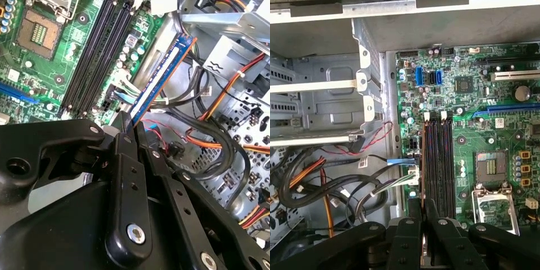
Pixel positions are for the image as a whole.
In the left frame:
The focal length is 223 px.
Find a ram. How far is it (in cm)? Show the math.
Location: (160, 76)
Opposite edges: (132, 119), (188, 35)
Span in pixels = sqrt((188 - 132)^2 + (119 - 35)^2) = 101 px
True span ≈ 6.3 cm
Distance from the camera = focal length * true span / span in pixels = 223 * 6.3 / 101 = 13.9 cm
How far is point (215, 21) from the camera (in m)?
0.16
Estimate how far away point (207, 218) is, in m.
0.10
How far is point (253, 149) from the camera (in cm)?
24.9
